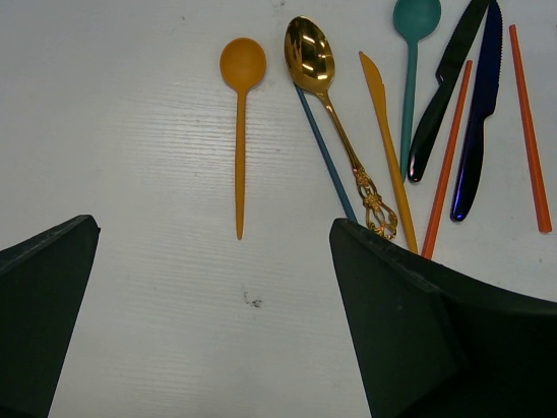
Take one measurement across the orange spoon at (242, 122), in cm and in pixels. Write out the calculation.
Physical span ≈ 17.3 cm
Edges: (242, 38), (242, 235)
Span in the image = 235 - 38 = 197 px
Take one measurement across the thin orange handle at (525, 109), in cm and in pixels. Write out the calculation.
Physical span ≈ 18.7 cm
Edges: (512, 24), (546, 232)
Span in the image = √((546 - 512)² + (232 - 24)²) = 211 px
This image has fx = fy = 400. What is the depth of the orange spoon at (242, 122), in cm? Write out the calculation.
Distance = focal length · physical span / span in the image = 400 · 17.3 / 197 = 35.1 cm
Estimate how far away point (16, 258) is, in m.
0.099
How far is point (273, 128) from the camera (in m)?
0.352
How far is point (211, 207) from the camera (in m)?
0.342
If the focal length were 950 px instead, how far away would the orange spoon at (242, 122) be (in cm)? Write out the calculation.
Distance = focal length · physical span / span in the image = 950 · 17.3 / 197 = 83.4 cm
